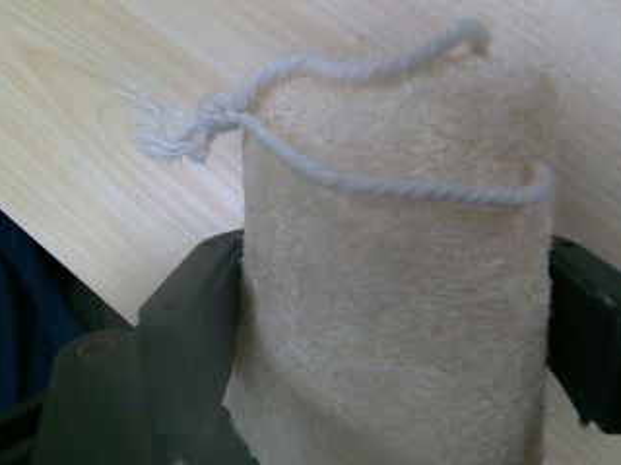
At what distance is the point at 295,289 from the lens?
72 millimetres

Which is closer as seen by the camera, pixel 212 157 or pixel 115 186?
pixel 212 157

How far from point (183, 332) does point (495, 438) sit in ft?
0.18

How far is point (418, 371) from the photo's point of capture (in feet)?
0.22

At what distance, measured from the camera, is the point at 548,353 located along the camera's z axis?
0.08m

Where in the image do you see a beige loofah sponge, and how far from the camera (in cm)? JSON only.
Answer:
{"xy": [400, 212], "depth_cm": 6.3}

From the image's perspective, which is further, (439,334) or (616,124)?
(616,124)

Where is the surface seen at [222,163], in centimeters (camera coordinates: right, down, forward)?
(-2.7, -2.2, 13.5)

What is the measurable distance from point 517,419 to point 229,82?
0.377ft

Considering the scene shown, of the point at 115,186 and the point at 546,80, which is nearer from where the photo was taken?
the point at 546,80

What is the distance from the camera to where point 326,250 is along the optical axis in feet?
0.22

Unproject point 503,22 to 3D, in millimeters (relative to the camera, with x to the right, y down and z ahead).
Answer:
(46, -50, 97)

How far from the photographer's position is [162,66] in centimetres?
13.9

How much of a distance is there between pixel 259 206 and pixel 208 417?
3.7cm

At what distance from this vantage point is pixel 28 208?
0.19 metres

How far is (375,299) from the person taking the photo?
66 mm

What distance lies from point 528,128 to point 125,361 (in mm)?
70

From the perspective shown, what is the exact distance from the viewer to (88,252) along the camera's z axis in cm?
17.8
